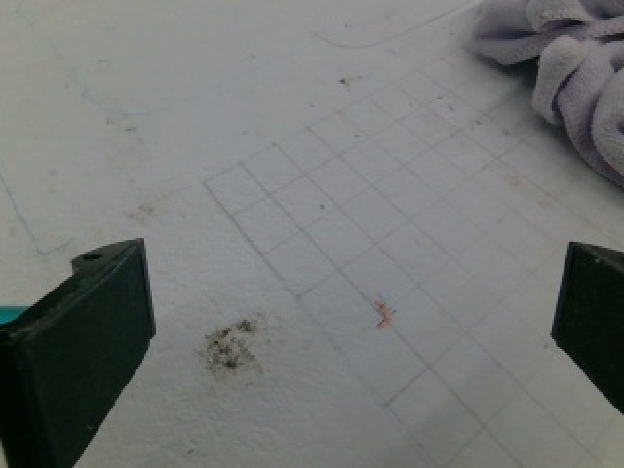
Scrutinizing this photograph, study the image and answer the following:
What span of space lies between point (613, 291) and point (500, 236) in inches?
3.81

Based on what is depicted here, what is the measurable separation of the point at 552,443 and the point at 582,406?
0.017 metres

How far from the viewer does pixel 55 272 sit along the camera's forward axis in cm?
16.2

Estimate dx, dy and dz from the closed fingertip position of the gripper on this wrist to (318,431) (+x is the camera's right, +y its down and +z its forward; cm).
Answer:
(-0.7, 5.4, 1.7)

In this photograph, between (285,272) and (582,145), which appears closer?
(285,272)

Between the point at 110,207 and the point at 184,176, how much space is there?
34mm

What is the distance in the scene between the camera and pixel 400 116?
0.216m

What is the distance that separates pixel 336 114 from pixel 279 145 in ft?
0.118

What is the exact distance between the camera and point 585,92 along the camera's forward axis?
192 millimetres

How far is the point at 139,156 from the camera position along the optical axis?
0.198 meters

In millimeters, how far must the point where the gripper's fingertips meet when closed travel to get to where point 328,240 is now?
58

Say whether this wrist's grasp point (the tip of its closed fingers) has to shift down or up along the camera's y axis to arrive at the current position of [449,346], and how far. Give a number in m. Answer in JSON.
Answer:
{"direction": "down", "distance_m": 0.031}

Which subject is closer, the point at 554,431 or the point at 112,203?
the point at 554,431

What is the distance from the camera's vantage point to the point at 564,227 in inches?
6.96

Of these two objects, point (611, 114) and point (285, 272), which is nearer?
point (285, 272)

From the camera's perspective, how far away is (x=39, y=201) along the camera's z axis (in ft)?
0.595

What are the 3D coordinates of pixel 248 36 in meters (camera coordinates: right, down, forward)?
(-0.039, -0.121, 0.258)

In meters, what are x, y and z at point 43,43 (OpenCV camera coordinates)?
(-0.161, -0.114, 0.252)

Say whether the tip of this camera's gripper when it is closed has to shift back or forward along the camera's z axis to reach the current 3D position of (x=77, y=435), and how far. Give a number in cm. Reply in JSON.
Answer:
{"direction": "back", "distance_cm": 4.9}

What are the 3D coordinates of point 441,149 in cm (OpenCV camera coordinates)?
(6.2, -4.1, 20.2)

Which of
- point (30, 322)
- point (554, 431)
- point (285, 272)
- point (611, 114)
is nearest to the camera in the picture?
point (30, 322)

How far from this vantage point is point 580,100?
0.633 feet

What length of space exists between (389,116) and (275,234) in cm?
9.1

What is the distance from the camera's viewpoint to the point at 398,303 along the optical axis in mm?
156

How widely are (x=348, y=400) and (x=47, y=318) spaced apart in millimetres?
100

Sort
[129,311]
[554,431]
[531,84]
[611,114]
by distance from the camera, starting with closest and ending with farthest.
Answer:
[129,311] → [554,431] → [611,114] → [531,84]

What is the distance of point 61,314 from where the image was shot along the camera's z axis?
0.205ft
